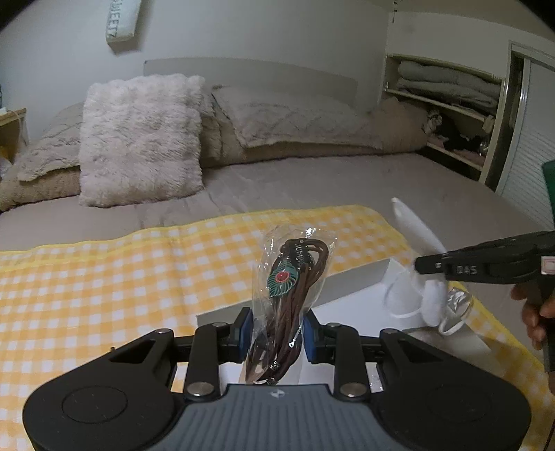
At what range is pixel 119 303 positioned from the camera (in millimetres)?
332

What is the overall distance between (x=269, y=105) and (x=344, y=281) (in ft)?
2.52

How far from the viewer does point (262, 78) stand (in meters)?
1.01

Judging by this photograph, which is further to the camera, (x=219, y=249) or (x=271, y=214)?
(x=271, y=214)

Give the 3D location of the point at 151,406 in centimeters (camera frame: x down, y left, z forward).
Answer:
(3.7, 3.1, 4.9)

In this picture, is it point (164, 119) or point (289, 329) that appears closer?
point (289, 329)

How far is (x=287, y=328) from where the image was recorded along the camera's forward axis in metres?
0.13

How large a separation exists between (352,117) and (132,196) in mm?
947

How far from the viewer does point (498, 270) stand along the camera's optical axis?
12.2cm

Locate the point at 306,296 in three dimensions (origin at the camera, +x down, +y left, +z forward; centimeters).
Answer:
(2.4, -1.6, 14.3)

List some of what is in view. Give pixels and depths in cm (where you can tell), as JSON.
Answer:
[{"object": "yellow checked cloth", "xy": [104, 278], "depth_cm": 36.4}, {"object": "mask", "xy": [416, 232]}, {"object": "white box", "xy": [350, 284], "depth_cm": 38.0}, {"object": "fluffy pillow", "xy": [139, 139], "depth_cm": 52.4}]

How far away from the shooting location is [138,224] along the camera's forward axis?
49.8 centimetres

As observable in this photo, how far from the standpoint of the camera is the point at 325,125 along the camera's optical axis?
92.3cm

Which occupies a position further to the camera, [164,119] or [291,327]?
[164,119]

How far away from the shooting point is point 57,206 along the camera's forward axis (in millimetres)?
521

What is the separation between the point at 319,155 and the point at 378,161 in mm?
283

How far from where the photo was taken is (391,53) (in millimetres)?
1140

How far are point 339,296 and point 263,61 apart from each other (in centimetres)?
112.5
